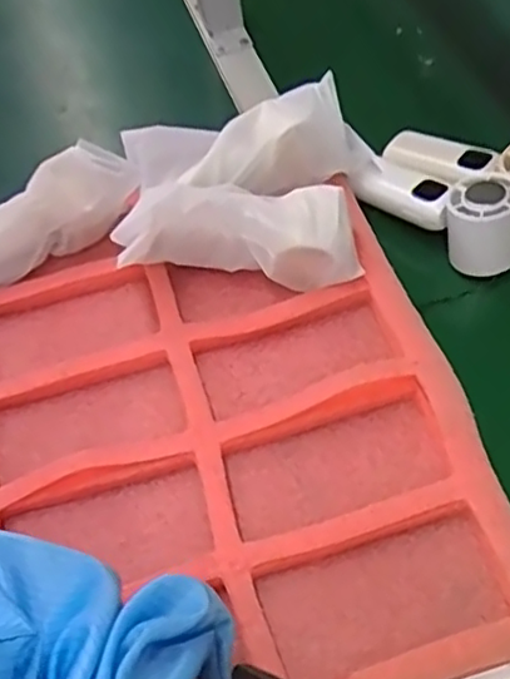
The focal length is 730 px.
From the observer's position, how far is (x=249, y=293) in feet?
1.883

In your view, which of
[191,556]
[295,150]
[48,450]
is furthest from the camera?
[295,150]

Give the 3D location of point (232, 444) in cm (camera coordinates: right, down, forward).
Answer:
(-1.5, 7.1, 48.3)

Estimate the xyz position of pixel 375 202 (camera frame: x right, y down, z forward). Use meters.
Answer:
(0.098, -0.109, 0.611)

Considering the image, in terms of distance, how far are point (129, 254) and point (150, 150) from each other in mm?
112

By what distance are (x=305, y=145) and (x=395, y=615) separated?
0.370 m

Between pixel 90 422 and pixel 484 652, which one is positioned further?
pixel 90 422

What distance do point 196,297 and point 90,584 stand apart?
282 mm

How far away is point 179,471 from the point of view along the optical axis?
1.586ft

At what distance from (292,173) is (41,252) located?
21.1cm

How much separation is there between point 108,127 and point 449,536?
0.562 meters

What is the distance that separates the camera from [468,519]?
0.433 meters

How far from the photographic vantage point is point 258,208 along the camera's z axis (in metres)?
0.549

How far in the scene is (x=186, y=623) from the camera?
319 millimetres

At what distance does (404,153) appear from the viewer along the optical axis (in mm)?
633

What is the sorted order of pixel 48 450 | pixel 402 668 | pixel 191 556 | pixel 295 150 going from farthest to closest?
pixel 295 150 > pixel 48 450 > pixel 191 556 > pixel 402 668

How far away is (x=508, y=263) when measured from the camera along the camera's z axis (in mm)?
568

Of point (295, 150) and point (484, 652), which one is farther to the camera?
point (295, 150)

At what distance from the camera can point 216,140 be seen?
616 millimetres

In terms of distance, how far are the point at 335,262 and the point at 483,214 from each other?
11.3 cm

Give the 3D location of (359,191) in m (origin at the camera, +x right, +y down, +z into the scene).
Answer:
(0.085, -0.119, 0.618)

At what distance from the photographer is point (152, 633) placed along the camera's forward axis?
307 millimetres
